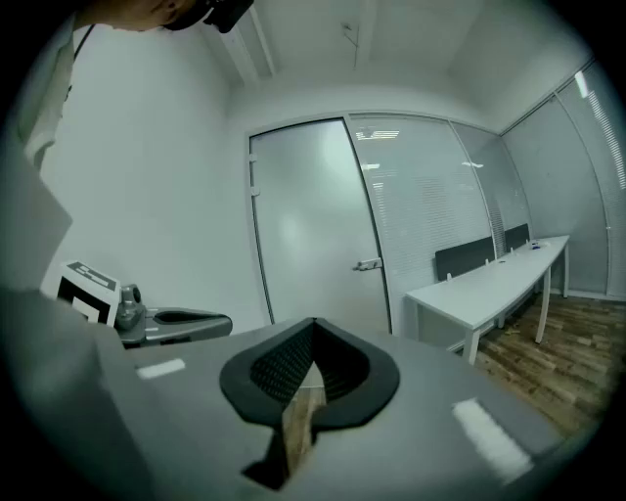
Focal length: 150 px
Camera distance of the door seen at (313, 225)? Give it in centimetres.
101.1 cm
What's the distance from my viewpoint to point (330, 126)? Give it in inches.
41.4 in
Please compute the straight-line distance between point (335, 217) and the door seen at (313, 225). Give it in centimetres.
15.9 cm
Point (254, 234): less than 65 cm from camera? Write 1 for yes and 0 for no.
0
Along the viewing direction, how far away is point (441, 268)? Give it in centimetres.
86.0 cm
